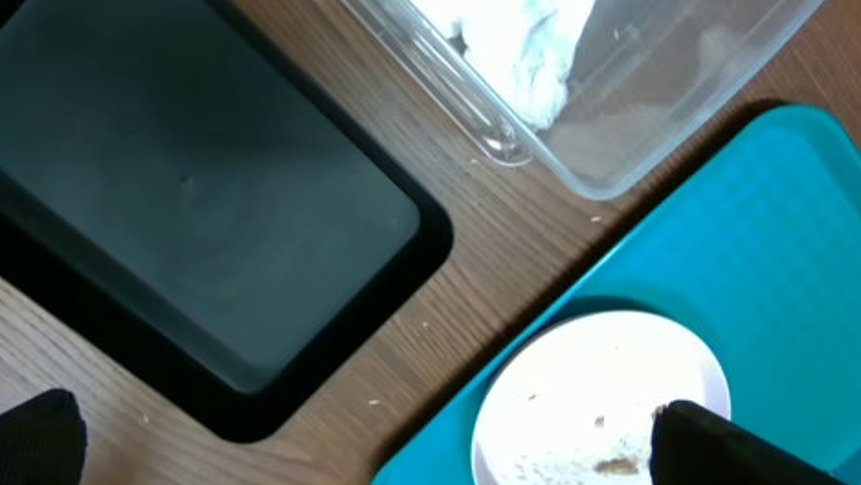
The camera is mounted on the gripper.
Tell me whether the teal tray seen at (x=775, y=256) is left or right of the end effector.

right

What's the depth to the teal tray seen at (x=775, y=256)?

roughly 0.415 meters

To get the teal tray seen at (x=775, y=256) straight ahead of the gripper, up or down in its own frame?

down

